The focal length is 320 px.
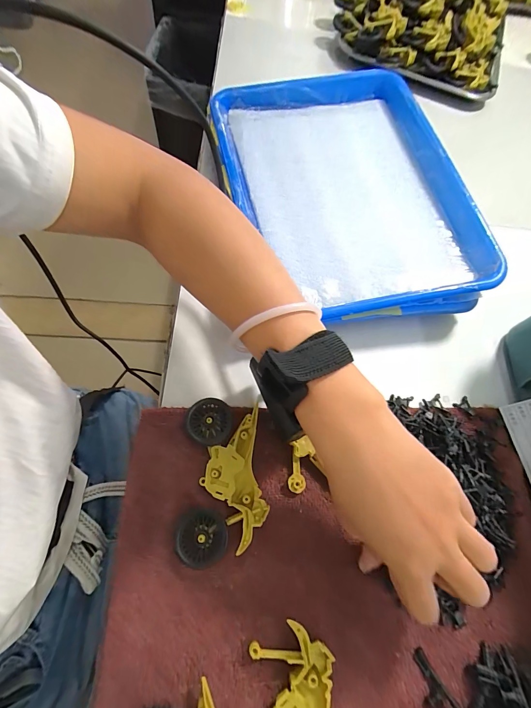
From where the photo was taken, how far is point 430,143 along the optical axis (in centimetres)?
36.2

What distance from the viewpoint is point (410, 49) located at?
18.18 inches

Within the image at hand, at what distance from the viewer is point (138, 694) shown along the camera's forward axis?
0.199 metres

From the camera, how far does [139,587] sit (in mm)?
219

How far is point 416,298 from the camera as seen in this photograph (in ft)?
0.972

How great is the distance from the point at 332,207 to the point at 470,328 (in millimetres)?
202

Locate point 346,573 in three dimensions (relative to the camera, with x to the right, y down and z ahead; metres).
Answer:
(0.060, 0.164, 0.236)

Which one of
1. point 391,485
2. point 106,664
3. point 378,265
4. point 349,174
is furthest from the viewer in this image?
point 349,174

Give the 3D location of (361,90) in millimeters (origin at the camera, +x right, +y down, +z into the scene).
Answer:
(122, -337, 404)

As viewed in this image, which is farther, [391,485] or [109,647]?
[109,647]

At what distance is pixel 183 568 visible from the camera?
0.228 meters

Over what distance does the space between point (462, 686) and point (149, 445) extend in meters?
0.281

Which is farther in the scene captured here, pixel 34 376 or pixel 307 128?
pixel 307 128

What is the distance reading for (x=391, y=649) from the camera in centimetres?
22.3

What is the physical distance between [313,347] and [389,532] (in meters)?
0.114

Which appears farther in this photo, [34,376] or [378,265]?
[378,265]

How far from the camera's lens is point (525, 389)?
30.4cm

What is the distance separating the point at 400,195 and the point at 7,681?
0.627m

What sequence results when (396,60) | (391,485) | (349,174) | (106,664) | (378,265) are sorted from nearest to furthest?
(391,485) → (106,664) → (378,265) → (349,174) → (396,60)

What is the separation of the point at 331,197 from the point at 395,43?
0.335 metres

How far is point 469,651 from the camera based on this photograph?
0.743 feet

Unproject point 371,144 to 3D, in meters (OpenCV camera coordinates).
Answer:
(0.128, -0.253, 0.383)

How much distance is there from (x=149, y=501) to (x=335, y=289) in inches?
9.80
